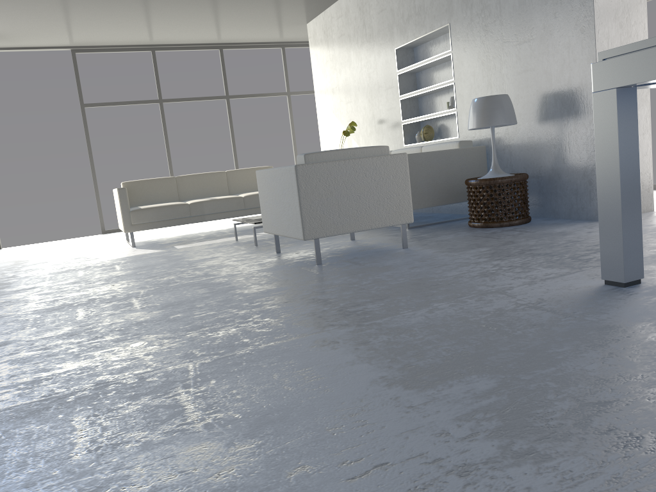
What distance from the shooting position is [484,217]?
4.08 meters

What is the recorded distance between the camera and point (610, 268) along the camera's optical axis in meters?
2.12

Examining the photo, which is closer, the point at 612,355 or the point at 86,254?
the point at 612,355

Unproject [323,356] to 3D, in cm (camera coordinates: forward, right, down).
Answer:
(171, -1, 33)

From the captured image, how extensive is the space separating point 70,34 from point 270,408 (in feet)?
22.7

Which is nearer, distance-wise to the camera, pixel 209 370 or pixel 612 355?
pixel 612 355

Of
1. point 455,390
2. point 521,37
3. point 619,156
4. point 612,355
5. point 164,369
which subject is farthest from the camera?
point 521,37

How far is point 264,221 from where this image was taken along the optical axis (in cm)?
393

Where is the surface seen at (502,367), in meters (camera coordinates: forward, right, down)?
(1.46, 0.45, 0.31)

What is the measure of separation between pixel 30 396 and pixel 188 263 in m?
2.40

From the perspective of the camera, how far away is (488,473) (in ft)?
3.25

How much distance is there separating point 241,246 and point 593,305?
3170 mm

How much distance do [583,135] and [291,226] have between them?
2.08 m

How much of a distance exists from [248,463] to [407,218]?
2.58m

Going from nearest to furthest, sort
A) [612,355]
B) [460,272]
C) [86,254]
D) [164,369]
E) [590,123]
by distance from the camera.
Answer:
[612,355] → [164,369] → [460,272] → [590,123] → [86,254]

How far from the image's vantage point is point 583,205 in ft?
12.9

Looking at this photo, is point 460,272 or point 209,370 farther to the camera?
point 460,272

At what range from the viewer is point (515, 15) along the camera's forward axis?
4220mm

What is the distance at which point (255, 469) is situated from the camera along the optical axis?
1096mm

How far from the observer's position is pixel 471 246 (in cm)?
338

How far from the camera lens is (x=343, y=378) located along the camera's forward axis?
1.51 metres

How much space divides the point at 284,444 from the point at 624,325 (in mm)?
1101

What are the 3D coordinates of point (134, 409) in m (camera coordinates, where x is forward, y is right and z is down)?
(1.46, -0.50, 0.42)
